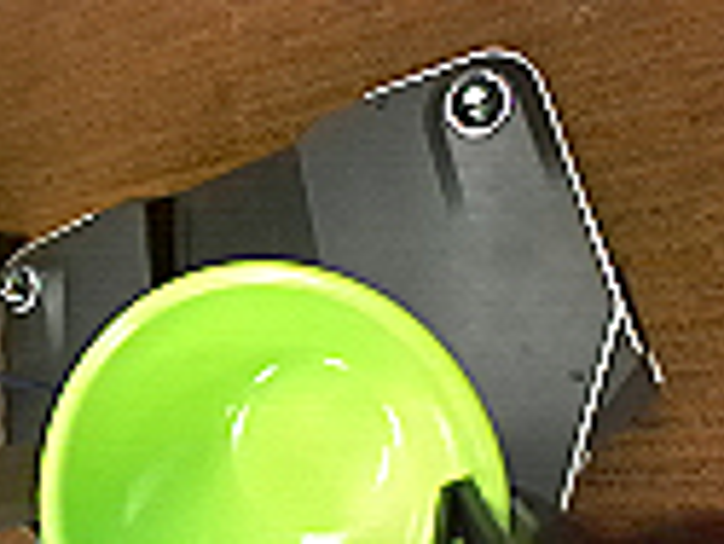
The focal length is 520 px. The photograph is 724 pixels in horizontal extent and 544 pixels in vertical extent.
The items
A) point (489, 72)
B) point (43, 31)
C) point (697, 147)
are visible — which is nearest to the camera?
point (489, 72)

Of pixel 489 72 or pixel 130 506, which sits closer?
pixel 130 506

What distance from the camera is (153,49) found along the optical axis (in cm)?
91.7

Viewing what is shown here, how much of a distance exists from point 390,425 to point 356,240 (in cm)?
29.2

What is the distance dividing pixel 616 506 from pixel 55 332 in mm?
672

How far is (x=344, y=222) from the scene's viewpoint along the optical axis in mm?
465

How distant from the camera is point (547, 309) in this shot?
37.7cm

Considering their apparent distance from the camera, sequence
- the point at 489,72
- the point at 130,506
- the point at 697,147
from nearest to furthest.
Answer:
1. the point at 130,506
2. the point at 489,72
3. the point at 697,147

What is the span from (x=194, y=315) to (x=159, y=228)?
464 millimetres

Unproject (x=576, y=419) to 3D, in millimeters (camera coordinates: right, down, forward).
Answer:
(148, 102, 350)

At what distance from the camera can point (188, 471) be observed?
0.174m

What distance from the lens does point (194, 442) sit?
17.9cm

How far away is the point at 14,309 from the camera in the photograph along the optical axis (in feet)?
2.068

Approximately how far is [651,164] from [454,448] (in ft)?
1.905

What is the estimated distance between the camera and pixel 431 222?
43.0 centimetres

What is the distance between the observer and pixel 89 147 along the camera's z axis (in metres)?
0.951

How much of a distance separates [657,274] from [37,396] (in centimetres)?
70.9

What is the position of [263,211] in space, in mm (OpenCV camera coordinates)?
(-102, -64, 561)

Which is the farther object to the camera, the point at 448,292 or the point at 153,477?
the point at 448,292

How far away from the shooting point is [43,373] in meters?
0.606

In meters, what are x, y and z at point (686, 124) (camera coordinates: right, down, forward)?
(0.386, -0.176, 0.592)

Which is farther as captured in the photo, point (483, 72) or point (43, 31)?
point (43, 31)

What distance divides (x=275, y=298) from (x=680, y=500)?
624 mm
